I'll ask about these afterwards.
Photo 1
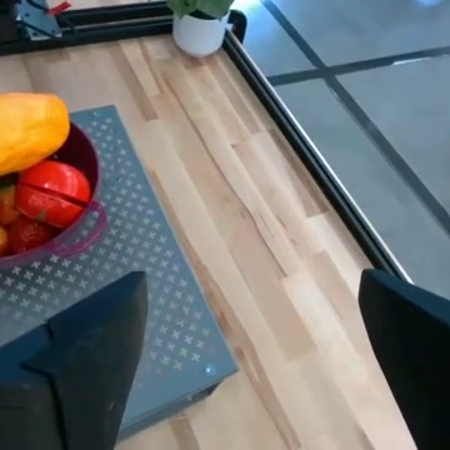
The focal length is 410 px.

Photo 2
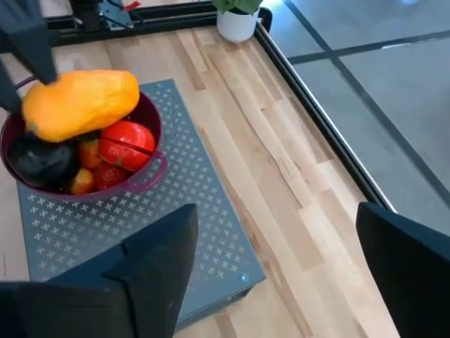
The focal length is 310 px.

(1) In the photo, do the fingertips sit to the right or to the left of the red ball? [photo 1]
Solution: right
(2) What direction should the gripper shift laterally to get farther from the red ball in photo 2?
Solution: right
